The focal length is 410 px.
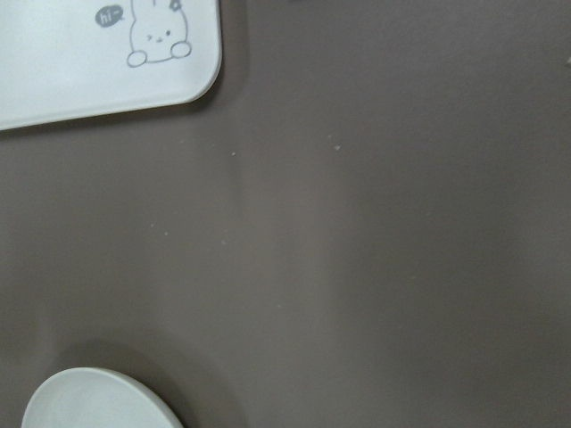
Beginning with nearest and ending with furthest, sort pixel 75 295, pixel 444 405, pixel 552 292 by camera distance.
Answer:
1. pixel 552 292
2. pixel 444 405
3. pixel 75 295

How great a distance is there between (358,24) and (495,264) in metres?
0.177

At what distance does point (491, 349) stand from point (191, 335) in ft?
0.735

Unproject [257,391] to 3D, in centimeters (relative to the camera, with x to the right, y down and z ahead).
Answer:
(-2.3, 14.1, 32.5)

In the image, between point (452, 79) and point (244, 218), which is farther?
point (244, 218)

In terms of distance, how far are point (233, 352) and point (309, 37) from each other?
243 mm

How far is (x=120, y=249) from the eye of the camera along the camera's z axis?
14.06 inches

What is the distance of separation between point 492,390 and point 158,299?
258 millimetres

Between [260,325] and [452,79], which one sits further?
[260,325]

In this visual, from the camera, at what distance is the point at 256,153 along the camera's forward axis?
1.000 feet

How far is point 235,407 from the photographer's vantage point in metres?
0.334

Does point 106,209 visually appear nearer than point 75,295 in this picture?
Yes

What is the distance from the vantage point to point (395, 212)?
275 millimetres

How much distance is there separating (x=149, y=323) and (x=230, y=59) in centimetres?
22.8

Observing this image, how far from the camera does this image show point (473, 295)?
0.263 metres

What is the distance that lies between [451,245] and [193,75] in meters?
0.221

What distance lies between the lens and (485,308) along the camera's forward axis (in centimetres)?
26.1

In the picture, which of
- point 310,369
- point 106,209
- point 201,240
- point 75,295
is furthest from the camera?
point 75,295

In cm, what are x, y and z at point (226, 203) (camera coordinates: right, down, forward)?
(-4.7, -0.7, 31.8)

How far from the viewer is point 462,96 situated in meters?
0.253

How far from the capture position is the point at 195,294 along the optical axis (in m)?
0.336

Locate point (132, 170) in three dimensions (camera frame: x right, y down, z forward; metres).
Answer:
(-0.129, -0.035, 0.345)

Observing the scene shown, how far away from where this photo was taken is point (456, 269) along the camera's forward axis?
26.5 cm
